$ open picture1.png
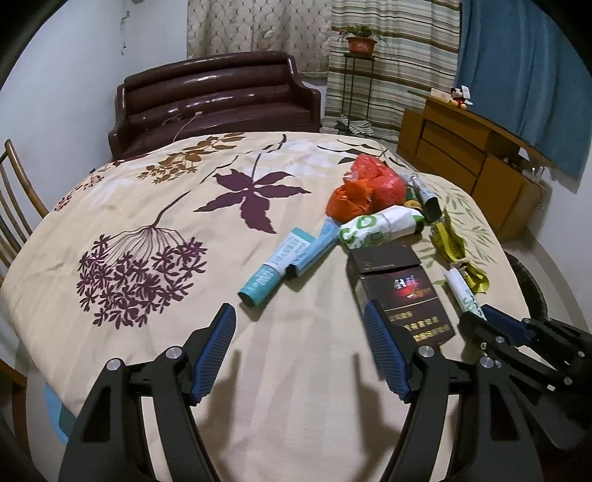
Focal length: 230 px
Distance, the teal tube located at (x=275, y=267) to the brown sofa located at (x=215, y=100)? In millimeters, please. 2229
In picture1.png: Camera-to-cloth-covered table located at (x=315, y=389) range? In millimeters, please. 115
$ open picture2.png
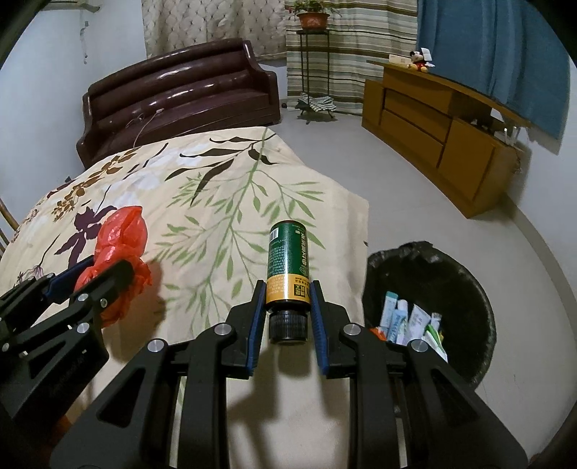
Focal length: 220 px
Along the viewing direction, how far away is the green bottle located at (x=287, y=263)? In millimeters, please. 114
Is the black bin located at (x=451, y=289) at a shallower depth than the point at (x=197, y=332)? Nope
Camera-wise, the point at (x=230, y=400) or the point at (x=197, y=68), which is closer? point at (x=230, y=400)
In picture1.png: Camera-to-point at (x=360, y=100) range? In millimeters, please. 1920
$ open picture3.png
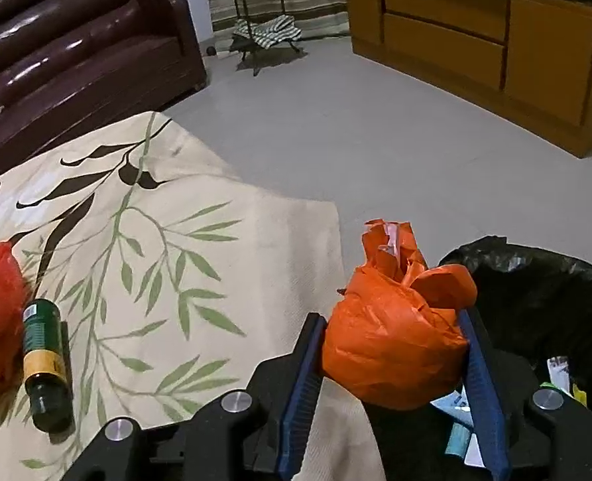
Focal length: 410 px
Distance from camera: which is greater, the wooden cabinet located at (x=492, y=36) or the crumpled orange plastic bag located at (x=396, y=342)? wooden cabinet
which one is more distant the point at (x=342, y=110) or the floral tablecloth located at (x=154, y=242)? point at (x=342, y=110)
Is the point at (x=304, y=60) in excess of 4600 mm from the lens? Nope
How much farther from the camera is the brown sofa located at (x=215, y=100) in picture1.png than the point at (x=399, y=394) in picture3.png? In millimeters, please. 1604
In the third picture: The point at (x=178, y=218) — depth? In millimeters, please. 235
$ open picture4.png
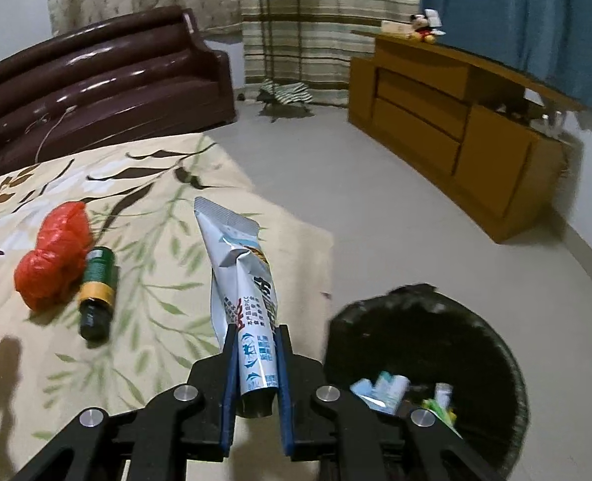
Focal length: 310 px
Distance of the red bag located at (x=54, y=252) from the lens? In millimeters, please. 166
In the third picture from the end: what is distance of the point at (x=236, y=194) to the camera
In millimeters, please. 234
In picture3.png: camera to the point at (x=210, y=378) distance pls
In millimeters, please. 154
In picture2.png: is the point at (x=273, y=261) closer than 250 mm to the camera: Yep
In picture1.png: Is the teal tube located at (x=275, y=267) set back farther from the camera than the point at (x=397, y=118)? Nope
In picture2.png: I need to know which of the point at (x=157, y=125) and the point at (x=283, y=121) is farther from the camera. point at (x=283, y=121)
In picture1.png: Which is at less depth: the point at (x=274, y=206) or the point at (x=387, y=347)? point at (x=387, y=347)
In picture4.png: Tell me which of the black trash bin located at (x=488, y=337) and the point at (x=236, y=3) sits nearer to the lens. black trash bin located at (x=488, y=337)
